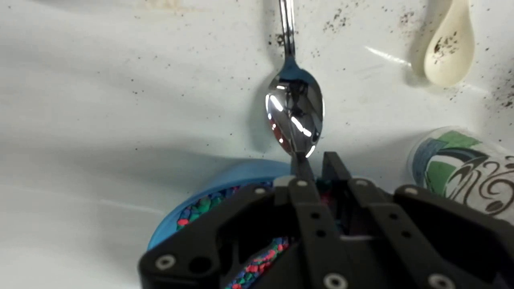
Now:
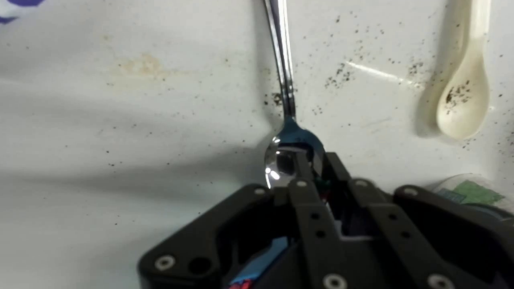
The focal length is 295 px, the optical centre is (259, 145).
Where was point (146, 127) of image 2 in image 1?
[165, 59]
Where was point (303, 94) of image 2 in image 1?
[303, 36]
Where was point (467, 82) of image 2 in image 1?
[455, 33]
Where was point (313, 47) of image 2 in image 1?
out of view
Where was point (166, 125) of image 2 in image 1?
[183, 58]
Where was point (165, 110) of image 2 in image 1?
[182, 44]
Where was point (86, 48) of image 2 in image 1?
out of view
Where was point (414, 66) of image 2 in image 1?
[405, 16]
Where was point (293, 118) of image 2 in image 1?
[293, 59]
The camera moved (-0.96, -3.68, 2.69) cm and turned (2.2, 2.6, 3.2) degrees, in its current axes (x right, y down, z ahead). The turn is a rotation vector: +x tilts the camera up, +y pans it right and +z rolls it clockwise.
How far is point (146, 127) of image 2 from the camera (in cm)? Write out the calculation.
Same point in image 1: (165, 59)
Lens distortion: small
Corrected for the turn = (165, 59) rotated by (-2.2, -2.6, -3.2) degrees = (147, 76)
Parallax in y = 76 − 127 = -51 px
Pixels from centre = 76 − 145 = -69 px
Depth = (focal length × move down − pixels from centre × move ahead) ÷ parallax = (295 × (-3.68) − (-69) × 2.69) ÷ (-51) = (-1085.6 − (-185.61)) ÷ (-51) = -899.99 ÷ (-51) = 17.6 cm
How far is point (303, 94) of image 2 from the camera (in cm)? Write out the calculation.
Same point in image 1: (303, 36)
Lens distortion: small
Corrected for the turn = (303, 36) rotated by (-2.2, -2.6, -3.2) degrees = (283, 47)
Parallax in y = 47 − 94 = -47 px
Pixels from centre = 47 − 145 = -98 px
Depth = (focal length × move down − pixels from centre × move ahead) ÷ parallax = (295 × (-3.68) − (-98) × 2.69) ÷ (-47) = (-1085.6 − (-263.62)) ÷ (-47) = -821.98 ÷ (-47) = 17.5 cm
